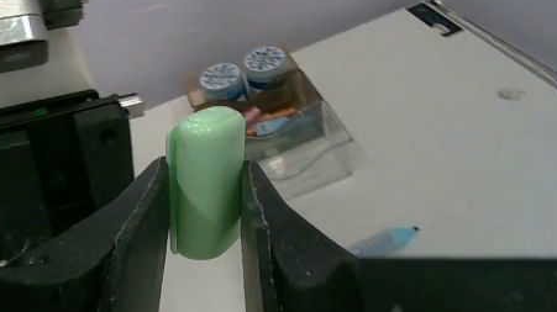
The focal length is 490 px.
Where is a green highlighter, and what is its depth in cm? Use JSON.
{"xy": [206, 142], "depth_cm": 13.2}
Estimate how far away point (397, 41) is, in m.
0.77
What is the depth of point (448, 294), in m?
0.03
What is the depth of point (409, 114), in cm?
65.1
